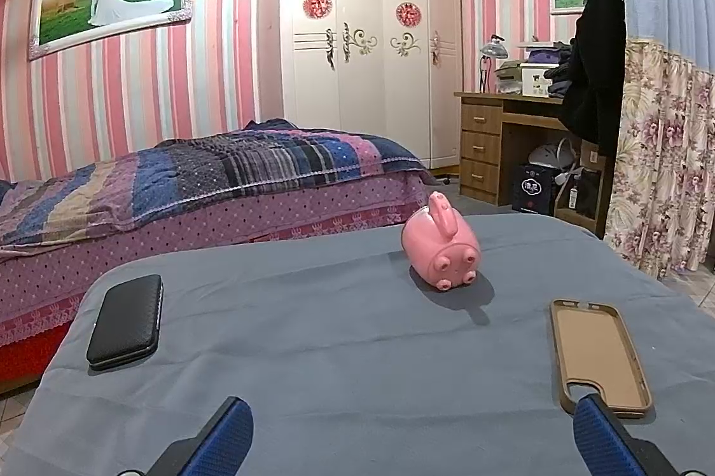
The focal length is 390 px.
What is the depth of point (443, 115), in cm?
309.6
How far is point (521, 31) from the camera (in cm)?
246.4
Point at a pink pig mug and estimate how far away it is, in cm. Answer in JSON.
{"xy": [437, 237], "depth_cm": 40.3}
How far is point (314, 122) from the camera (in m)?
2.512
